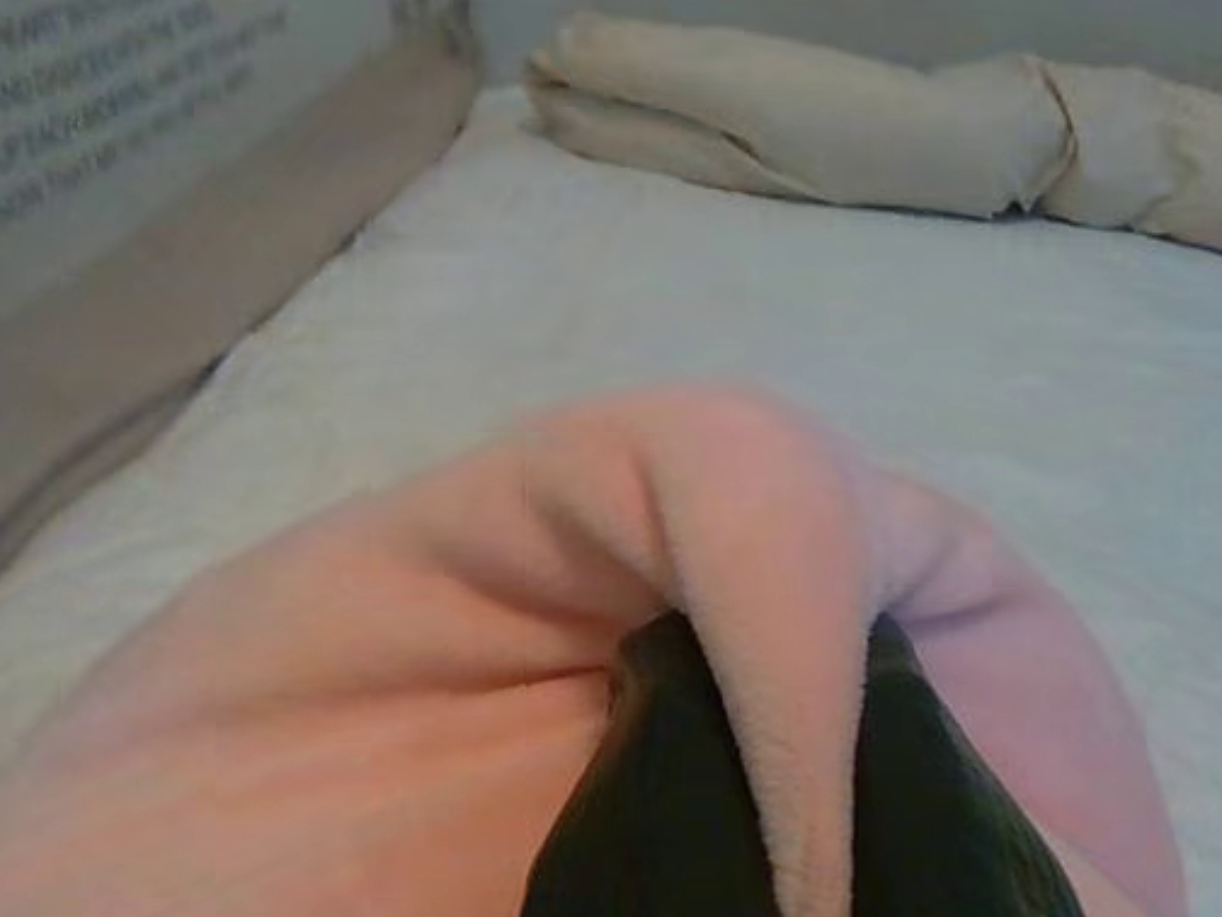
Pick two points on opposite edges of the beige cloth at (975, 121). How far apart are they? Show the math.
True size ≈ 14.9 cm
Endpoints: (962, 214), (984, 60)
Size in the image = √((984 - 962)² + (214 - 60)²) = 156 px
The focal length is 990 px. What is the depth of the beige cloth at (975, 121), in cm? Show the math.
Distance = focal length × true size / size in the image = 990 × 14.9 / 156 = 94.6 cm
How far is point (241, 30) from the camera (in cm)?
61.8
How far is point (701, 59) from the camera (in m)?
0.88
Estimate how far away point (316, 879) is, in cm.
9.1
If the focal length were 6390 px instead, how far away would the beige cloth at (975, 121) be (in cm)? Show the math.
Distance = focal length × true size / size in the image = 6390 × 14.9 / 156 = 610.3 cm
